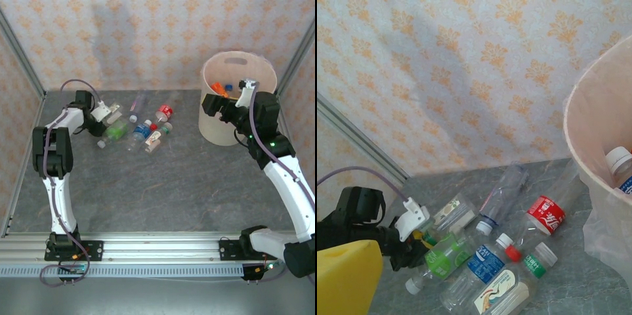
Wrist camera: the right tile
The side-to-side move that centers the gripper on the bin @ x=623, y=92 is 0.13m right.
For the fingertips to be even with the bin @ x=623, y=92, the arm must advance 0.23m.
